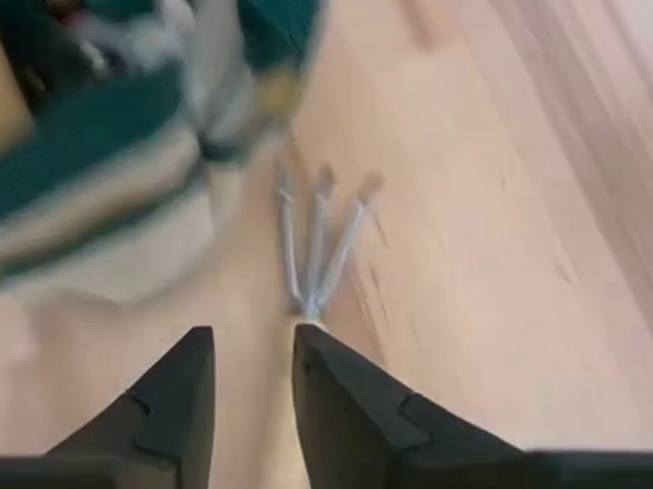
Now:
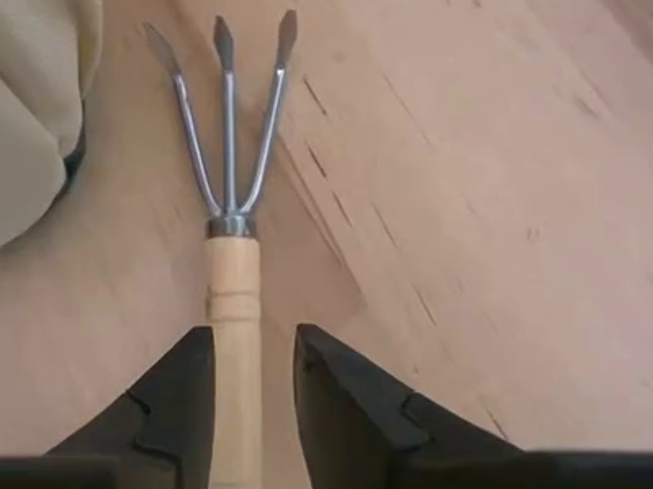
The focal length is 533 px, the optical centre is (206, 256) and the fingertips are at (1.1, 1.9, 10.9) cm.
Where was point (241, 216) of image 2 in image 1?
[316, 307]
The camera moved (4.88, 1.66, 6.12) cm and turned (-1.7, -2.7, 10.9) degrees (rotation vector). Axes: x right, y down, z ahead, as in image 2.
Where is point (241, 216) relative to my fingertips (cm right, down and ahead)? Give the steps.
Same point in image 1: (316, 307)
Lens distortion: small
Without the rotation = (316, 307) rotated by (1.7, 2.7, -10.9) degrees = (348, 267)
Shift in x = 348 − 241 = 107 px
Pixels from centre = 348 − 206 = 142 px
Depth = (focal length × move right − pixels from centre × move ahead) ÷ shift = (533 × 4.88 − 142 × 6.12) ÷ 107 = (2601.04 − 869.04) ÷ 107 = 1732 ÷ 107 = 16.2 cm
Right of the camera = (x − centre x) × depth ÷ focal length = (241 − 206) × 16.2 ÷ 533 = 1.1 cm
Down from the camera = (y − centre y) × depth ÷ focal length = (216 − 256) × 16.2 ÷ 533 = -1.2 cm
From the fingertips = (right, down, depth) − fingertips = (1.1, -1.2, 16.2) − (1.1, 1.9, 10.9) = (0.0, -3.1, 5.3) cm
Between the fingers? no
